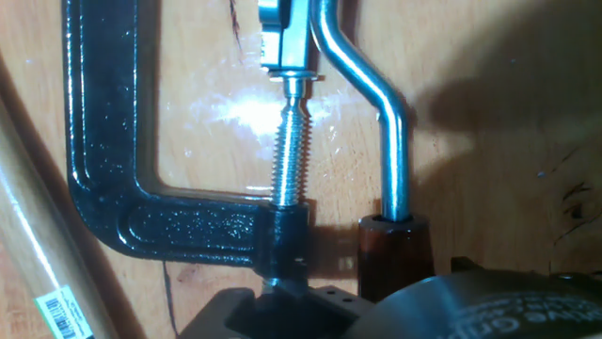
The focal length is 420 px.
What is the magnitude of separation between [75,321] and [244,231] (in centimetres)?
10.2

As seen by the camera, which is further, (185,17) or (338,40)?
(185,17)

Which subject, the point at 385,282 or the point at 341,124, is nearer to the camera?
the point at 385,282

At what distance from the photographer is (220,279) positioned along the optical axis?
245 millimetres

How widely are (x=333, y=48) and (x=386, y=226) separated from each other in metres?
0.08

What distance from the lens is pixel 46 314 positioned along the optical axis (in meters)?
0.23

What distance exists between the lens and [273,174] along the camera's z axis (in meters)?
0.23

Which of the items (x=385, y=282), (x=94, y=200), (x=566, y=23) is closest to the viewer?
(x=385, y=282)

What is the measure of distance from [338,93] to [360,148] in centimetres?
3.1

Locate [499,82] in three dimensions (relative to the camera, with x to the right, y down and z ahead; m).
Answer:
(0.098, -0.045, 0.217)

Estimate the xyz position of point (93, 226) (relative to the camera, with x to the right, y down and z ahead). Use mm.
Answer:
(-116, 30, 233)

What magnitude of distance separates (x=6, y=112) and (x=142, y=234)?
100mm

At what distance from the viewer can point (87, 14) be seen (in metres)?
0.22

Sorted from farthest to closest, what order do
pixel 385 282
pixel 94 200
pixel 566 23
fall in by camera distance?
1. pixel 94 200
2. pixel 566 23
3. pixel 385 282

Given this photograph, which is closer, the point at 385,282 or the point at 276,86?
the point at 385,282

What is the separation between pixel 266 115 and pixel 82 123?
0.317ft

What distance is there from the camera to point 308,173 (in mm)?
232

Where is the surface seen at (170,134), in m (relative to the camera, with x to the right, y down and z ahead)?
(-0.076, -0.020, 0.236)

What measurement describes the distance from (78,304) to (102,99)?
0.361ft

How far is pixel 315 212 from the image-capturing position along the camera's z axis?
0.23 metres

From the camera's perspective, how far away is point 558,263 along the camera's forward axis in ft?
0.74

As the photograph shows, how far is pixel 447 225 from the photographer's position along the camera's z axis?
0.752 feet

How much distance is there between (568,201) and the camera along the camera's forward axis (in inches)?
8.73
